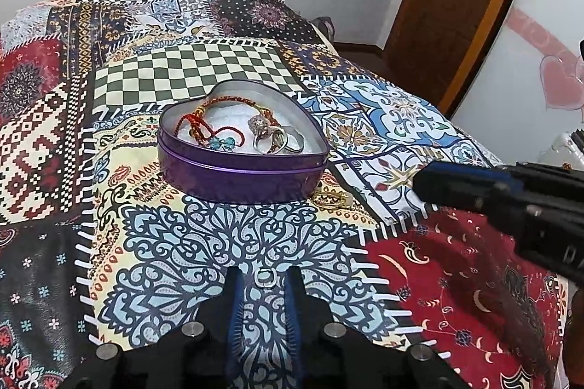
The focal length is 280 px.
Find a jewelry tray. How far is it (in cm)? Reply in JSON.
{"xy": [219, 177], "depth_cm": 14.6}
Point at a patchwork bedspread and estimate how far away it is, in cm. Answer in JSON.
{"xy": [51, 243], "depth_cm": 12.9}
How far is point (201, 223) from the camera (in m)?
0.15
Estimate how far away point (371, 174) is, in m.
0.20
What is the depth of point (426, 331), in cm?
10.7
